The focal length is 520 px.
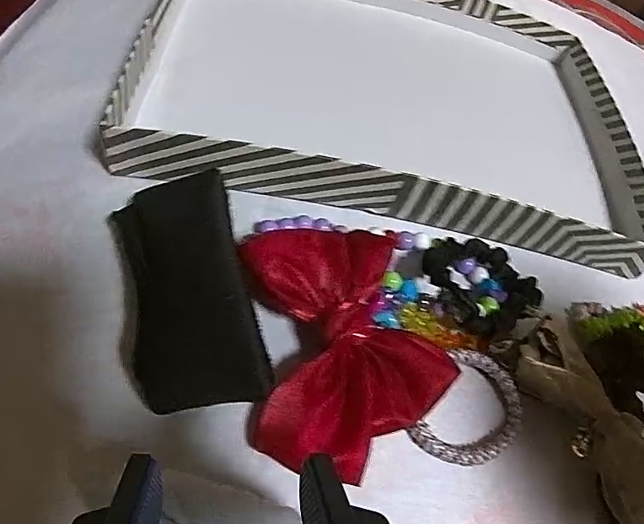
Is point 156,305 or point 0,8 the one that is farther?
point 0,8

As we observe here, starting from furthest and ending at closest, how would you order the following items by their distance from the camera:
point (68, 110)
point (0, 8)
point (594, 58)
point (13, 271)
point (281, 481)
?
point (0, 8) → point (594, 58) → point (68, 110) → point (13, 271) → point (281, 481)

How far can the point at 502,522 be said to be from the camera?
0.204 m

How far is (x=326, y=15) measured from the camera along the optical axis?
36.9 cm

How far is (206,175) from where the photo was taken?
0.770 ft

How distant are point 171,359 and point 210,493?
5.7 cm

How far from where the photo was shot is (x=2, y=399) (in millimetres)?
184

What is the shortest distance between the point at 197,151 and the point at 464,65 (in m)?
0.239

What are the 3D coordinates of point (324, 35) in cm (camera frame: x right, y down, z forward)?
(0.7, -16.6, 35.4)

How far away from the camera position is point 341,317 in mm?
211

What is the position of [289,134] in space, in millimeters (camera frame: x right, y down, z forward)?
(-17, -73, 292)

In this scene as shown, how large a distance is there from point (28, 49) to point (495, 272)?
0.335 metres

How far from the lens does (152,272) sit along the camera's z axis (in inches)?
8.07

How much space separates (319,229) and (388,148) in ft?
0.322

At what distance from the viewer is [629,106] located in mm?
428

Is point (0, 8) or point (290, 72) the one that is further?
point (0, 8)

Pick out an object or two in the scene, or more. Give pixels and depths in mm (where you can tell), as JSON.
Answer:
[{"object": "silver bangle", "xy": [477, 436]}, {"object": "black pouch", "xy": [190, 310], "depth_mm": 197}, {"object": "striped tray", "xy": [317, 183], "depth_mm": 255}, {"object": "red bow", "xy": [342, 360], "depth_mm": 208}]

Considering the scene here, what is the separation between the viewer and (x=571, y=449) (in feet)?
0.754
